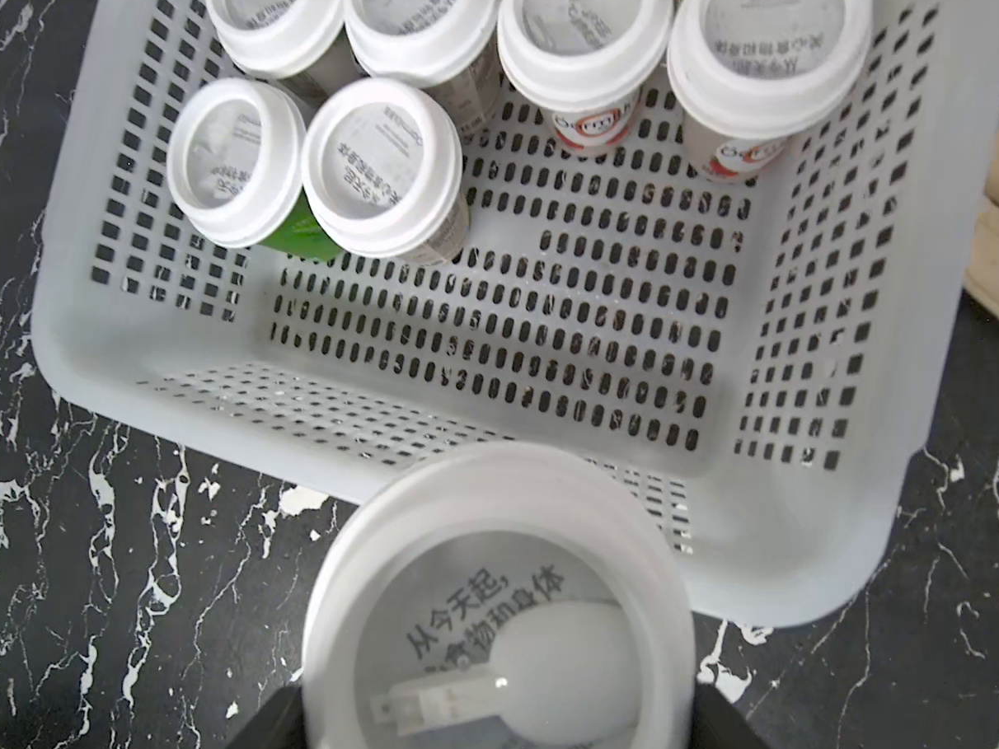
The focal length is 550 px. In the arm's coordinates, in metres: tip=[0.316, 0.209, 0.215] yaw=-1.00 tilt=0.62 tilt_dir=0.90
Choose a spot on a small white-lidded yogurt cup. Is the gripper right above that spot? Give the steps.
Small white-lidded yogurt cup: at (498, 650)
Spot straight below the gripper: (500, 712)
Error right in the image ≈ 0.001 m
Error up in the image ≈ 0.013 m
Image right, in the arm's axes = (cos(yaw), sin(yaw)) = (cos(-1.00), sin(-1.00)) = (0.540, -0.841)
Image up, in the arm's axes = (-sin(yaw), cos(yaw)) = (0.841, 0.540)
Move = error right × image right + error up × image up = 0.001 × (0.540, -0.841) + 0.013 × (0.841, 0.540) = (0.011, 0.006) m
Goal = tip + move = (0.316, 0.209) + (0.011, 0.006) = (0.327, 0.215) m
Distance to move = √(0.011² + 0.006²) = 0.013 m
Lined up (within 0.02 m)? 0.013 < 0.02, so yes
